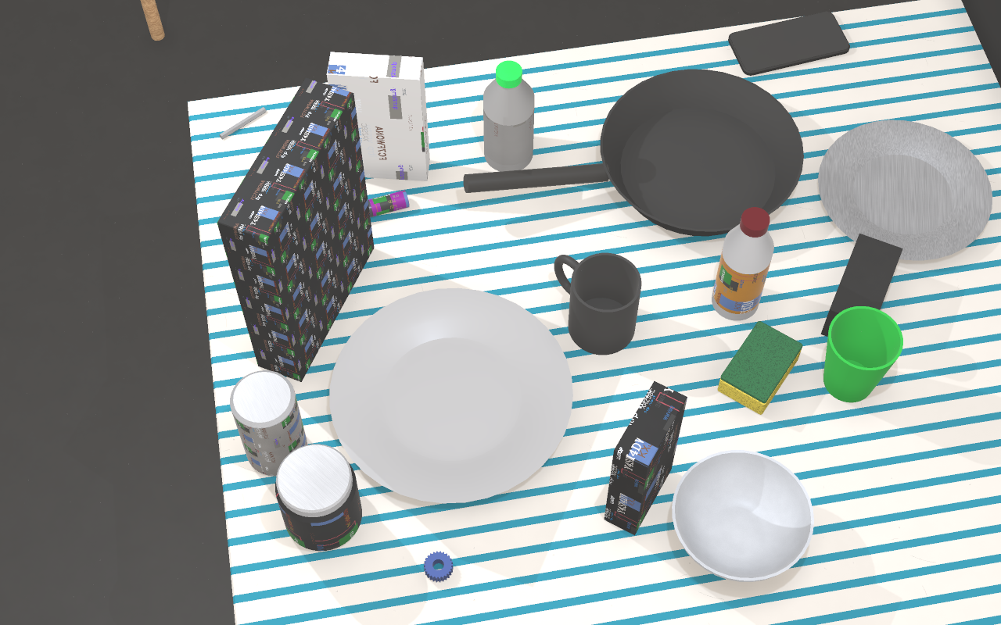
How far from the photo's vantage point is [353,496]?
151.7cm

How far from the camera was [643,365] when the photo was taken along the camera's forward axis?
1684 millimetres

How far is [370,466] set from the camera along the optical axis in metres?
1.602

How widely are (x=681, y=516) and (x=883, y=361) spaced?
0.943ft

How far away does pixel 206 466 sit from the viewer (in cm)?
264.1

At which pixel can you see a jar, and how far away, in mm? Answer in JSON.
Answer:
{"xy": [318, 497], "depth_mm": 1495}

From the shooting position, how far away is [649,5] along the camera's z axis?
3.193m

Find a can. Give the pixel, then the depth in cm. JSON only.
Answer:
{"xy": [267, 419], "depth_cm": 151.4}

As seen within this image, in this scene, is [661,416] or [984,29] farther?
[984,29]

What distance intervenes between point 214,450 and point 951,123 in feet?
4.615

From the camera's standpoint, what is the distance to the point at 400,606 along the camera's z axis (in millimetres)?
1540

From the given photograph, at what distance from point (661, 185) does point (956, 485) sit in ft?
1.598

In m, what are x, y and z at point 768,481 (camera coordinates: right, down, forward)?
(0.280, 0.177, 1.583)

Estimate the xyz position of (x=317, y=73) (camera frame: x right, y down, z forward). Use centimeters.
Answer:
(-37.6, -48.9, 309.7)

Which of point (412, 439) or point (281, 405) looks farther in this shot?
point (412, 439)

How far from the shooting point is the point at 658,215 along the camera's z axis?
1784 millimetres

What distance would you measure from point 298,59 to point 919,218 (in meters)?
1.667

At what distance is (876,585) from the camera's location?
155.1 centimetres

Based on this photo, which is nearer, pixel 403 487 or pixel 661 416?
pixel 661 416
